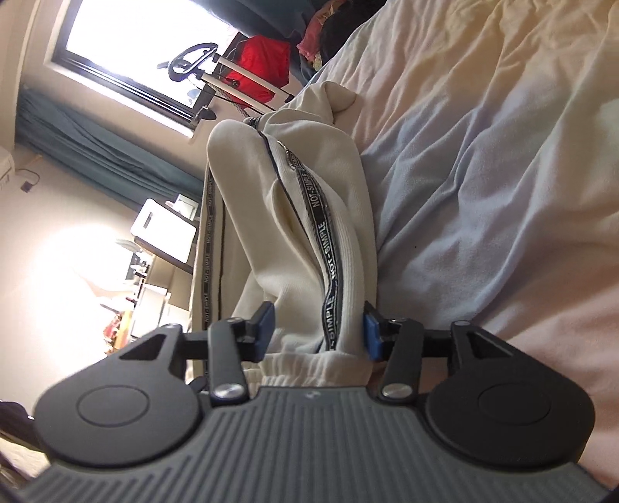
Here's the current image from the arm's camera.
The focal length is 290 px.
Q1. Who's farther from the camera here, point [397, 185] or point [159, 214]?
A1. Point [159, 214].

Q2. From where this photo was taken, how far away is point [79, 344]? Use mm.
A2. 1167 mm.

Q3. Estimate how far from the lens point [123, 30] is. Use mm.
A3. 1178 mm.

